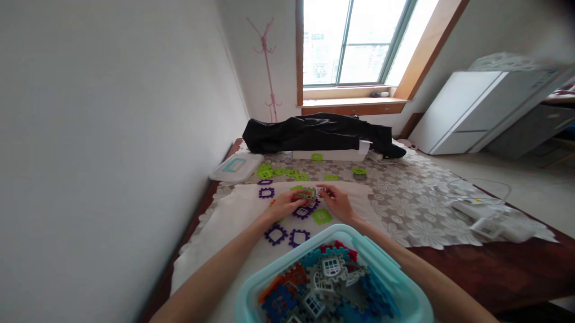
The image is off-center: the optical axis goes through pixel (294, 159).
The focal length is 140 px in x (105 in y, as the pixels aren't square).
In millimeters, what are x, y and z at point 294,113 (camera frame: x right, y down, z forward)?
(1, -766, 1799)

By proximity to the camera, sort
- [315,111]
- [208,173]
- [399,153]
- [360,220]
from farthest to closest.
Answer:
1. [315,111]
2. [399,153]
3. [208,173]
4. [360,220]

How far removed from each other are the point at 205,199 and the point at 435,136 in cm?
278.3

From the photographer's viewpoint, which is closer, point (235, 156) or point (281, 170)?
point (281, 170)

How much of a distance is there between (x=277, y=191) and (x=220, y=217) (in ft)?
0.656

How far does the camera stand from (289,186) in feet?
1.783

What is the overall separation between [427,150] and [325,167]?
2443 millimetres

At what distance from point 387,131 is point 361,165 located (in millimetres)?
230

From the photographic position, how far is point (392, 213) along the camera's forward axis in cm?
44.5

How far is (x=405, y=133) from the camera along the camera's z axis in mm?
2634

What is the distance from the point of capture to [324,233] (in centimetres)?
27.9

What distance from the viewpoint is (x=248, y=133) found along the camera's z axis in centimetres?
71.8

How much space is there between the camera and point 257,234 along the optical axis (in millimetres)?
346

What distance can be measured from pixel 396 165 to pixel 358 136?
10.39 inches

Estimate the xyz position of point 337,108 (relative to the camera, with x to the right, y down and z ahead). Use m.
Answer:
(0.600, -0.926, 1.980)

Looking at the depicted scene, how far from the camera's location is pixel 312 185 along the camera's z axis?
53.1 centimetres

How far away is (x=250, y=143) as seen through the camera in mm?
721

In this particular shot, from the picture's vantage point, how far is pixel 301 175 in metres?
0.611

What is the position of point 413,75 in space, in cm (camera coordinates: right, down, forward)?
(150.0, -139.7, 179.4)

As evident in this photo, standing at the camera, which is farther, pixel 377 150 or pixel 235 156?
pixel 235 156

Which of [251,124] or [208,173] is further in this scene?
[251,124]

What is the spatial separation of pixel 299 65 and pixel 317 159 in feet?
4.796

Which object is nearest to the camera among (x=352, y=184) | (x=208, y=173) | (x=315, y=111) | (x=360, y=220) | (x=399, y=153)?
(x=360, y=220)
